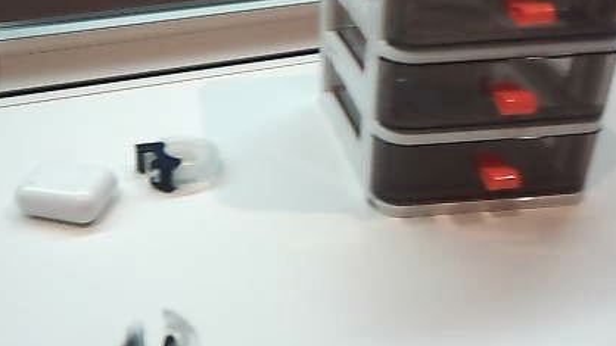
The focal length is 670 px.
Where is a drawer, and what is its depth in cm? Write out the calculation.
Position in the image: (548, 164)
Edges: (371, 172), (585, 166)
Apparent size = √((585 - 371)² + (172 - 166)²) = 214 px
Real size ≈ 11.9 cm
Distance = focal length · real size / apparent size = 670 · 11.9 / 214 = 37.3 cm
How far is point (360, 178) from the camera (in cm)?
42.3
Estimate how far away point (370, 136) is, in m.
0.385
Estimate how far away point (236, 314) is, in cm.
33.2
